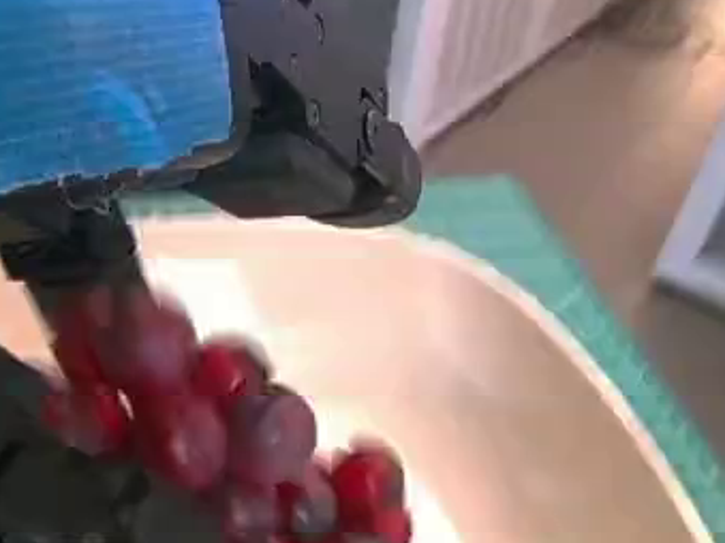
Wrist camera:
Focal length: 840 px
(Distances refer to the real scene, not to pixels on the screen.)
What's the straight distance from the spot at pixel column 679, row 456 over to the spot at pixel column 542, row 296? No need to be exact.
3 inches
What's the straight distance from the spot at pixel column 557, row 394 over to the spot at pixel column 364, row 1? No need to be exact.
64 inches
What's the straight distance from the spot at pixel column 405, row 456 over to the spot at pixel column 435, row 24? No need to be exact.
63 inches
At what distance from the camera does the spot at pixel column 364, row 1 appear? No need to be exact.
70 inches
